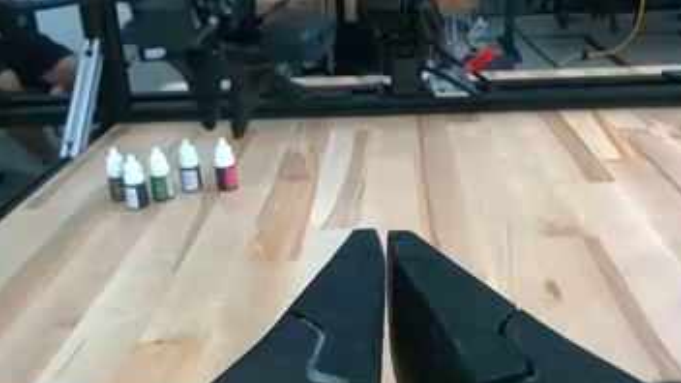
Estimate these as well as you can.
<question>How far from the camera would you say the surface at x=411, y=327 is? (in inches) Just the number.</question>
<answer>3.5</answer>
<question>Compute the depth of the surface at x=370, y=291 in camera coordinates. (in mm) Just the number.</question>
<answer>84</answer>
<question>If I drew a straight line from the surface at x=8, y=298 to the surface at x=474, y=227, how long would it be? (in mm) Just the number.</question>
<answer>339</answer>
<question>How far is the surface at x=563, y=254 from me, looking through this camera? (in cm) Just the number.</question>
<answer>45.3</answer>
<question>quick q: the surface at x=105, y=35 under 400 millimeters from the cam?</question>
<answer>No.</answer>
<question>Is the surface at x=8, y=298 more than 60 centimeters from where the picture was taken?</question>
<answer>No.</answer>
